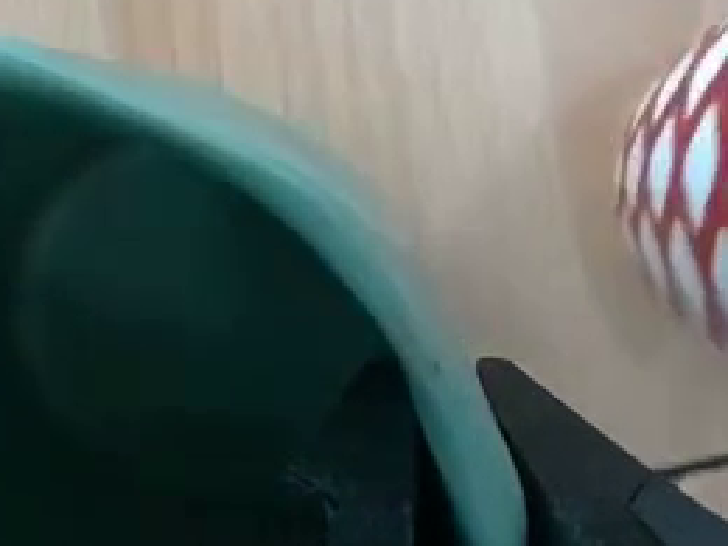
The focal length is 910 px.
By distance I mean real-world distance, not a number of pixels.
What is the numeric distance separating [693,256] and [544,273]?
60mm

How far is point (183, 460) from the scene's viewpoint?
15.9 cm

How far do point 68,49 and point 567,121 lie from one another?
0.326 feet

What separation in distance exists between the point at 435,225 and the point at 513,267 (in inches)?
0.72

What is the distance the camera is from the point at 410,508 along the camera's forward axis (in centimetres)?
6.9

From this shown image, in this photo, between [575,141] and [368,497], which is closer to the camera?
[368,497]

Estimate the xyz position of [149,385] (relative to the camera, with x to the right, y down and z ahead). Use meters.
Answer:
(-0.037, 0.019, 0.158)

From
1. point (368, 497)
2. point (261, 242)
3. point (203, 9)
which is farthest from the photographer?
point (203, 9)

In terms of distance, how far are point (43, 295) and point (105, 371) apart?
0.054 ft

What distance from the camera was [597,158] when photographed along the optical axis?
0.184m

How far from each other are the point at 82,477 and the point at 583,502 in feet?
0.347

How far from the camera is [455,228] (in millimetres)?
183

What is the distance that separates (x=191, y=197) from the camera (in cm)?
14.9

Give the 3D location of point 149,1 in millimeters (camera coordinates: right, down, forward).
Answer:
(-42, -53, 174)

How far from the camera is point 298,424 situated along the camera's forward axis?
0.157m

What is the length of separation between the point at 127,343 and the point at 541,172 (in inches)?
3.45

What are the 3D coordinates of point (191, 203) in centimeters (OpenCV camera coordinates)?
(-2.8, -1.2, 15.0)

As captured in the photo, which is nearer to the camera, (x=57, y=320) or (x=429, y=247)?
(x=57, y=320)

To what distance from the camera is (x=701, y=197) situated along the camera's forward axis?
122 mm

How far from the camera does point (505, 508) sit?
0.071m

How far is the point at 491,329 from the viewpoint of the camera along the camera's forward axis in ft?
0.611

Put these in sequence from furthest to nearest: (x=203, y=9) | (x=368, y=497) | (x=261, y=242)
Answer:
(x=203, y=9) > (x=261, y=242) > (x=368, y=497)

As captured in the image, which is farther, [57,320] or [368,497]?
[57,320]
